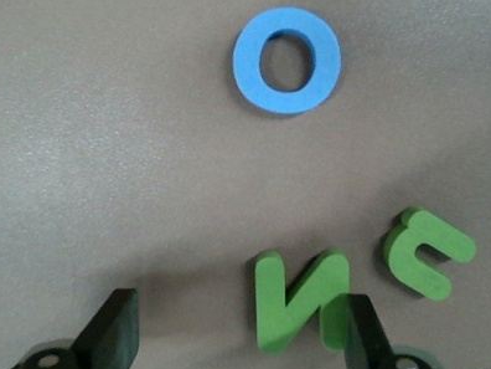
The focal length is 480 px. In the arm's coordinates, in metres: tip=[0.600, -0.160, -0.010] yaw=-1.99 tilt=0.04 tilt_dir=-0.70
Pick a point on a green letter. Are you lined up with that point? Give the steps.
Green letter: at (282, 318)
Where the gripper would land: (240, 325)
Offset right in the image ≈ 0.014 m
Offset up in the image ≈ 0.007 m
Image right, in the arm's axes = (cos(yaw), sin(yaw)) = (cos(-1.99), sin(-1.99)) = (-0.407, -0.913)
Image up, in the arm's axes = (-sin(yaw), cos(yaw)) = (0.913, -0.407)
Move = offset right · image right + offset up · image up = 0.014 · (-0.407, -0.913) + 0.007 · (0.913, -0.407) = (0.001, -0.016) m
Goal = tip + move = (0.600, -0.160) + (0.001, -0.016) = (0.601, -0.176) m
Length of the move = √(0.001² + (-0.016)²) = 0.016 m
Lined up (within 0.02 m)? 0.016 < 0.02, so yes
